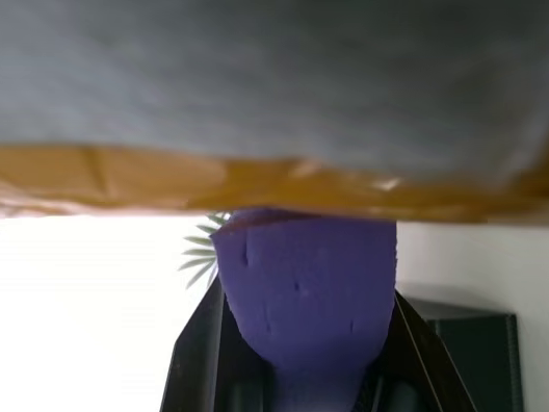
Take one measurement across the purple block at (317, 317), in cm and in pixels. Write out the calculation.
True span ~ 2.3 cm
Endpoints: (235, 317), (390, 317)
Span in the image = 390 - 235 = 155 px
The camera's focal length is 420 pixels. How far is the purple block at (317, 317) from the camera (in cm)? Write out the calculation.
Depth = focal length * true span / span in the image = 420 * 2.3 / 155 = 6.2 cm
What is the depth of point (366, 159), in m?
0.063
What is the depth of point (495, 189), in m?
0.070
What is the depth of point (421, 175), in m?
0.066
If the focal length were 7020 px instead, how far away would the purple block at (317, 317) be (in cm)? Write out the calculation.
Depth = focal length * true span / span in the image = 7020 * 2.3 / 155 = 104.2 cm
